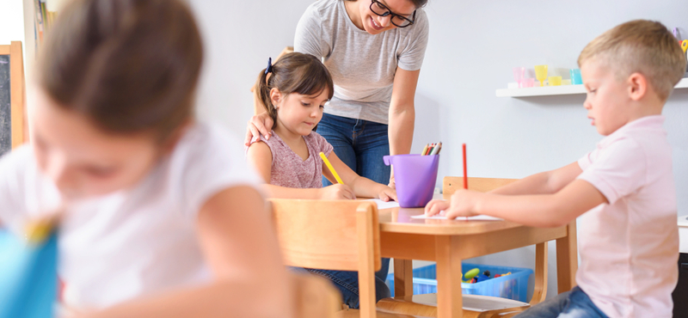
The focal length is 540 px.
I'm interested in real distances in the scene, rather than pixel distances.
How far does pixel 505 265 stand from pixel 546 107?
0.76 metres

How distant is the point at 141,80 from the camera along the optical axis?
0.33 meters

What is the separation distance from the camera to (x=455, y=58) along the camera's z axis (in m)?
2.60

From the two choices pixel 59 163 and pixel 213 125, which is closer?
pixel 59 163

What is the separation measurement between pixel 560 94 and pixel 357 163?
1102 mm

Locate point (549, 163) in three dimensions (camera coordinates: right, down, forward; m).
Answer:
(0.93, 0.02, 2.43)

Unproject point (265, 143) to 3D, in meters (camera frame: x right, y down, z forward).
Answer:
(-0.22, -0.04, 1.49)

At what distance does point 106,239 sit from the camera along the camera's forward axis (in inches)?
17.5

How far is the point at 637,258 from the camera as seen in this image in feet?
2.95

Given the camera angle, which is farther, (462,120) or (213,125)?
(462,120)

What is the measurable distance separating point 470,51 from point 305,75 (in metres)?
1.31

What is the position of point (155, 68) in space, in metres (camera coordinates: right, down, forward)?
(-0.12, -0.06, 0.34)

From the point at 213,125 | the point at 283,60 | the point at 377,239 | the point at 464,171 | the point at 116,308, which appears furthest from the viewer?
the point at 283,60

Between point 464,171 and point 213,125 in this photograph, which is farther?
point 464,171

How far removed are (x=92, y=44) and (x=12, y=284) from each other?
0.15m

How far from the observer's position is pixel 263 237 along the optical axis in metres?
0.37

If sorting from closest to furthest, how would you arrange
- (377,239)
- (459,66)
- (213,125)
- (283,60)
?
(213,125) → (377,239) → (283,60) → (459,66)

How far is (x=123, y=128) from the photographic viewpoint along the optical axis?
345 millimetres

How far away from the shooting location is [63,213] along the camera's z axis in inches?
14.1

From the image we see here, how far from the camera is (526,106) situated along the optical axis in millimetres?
2455

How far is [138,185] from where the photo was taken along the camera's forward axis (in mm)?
420

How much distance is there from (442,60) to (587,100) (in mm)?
1676

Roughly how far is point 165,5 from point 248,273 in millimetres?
186
